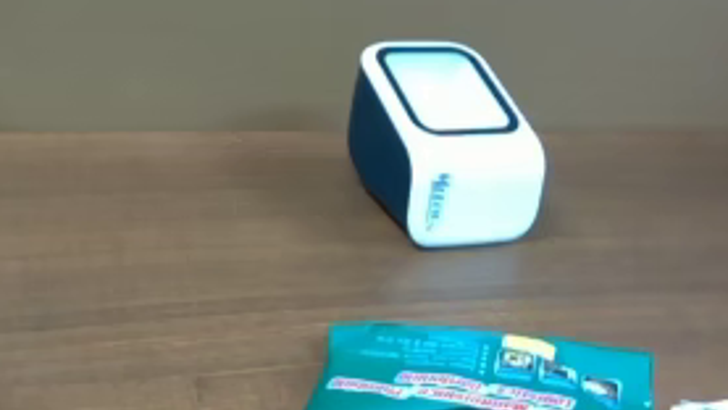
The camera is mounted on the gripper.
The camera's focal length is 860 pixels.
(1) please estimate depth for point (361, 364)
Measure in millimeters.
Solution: 368 millimeters.
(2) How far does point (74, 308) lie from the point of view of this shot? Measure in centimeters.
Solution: 40.1 centimeters.
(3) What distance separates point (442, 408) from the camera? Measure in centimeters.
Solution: 34.1 centimeters.
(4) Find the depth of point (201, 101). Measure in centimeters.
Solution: 61.1 centimeters.
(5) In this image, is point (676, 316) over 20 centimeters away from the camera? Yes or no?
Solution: Yes.
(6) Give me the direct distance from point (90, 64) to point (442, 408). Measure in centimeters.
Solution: 36.2 centimeters.
